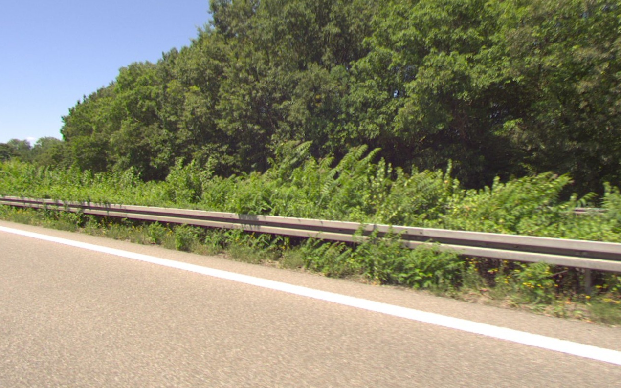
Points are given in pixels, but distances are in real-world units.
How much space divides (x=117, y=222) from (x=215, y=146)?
115 feet

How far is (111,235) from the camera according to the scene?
11463 millimetres

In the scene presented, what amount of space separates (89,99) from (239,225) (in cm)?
7929

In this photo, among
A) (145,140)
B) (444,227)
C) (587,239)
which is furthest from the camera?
(145,140)

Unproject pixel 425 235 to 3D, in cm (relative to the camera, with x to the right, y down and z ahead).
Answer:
(157, 55, 674)

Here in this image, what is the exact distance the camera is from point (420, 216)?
6726mm

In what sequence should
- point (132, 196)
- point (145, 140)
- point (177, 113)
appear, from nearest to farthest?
point (132, 196), point (177, 113), point (145, 140)

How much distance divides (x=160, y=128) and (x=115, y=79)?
8.12 metres

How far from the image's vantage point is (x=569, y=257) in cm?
551

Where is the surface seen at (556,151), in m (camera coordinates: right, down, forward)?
(15.37, -2.62, 30.70)

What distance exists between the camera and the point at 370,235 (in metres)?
7.15

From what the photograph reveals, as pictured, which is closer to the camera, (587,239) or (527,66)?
(587,239)

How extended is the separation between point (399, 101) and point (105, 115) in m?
44.2

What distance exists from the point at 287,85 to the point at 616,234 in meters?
33.4

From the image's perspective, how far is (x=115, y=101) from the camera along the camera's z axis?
61.7m

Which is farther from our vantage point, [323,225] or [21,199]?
[21,199]

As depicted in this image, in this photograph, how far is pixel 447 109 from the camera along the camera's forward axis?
30.8 m

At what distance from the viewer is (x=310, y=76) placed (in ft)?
112

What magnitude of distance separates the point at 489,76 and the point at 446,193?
2296cm

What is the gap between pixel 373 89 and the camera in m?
33.8

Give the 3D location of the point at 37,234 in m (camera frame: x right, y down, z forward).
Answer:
(-6.76, 0.98, 11.98)

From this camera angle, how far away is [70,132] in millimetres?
77654

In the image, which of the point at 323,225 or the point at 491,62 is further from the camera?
the point at 491,62
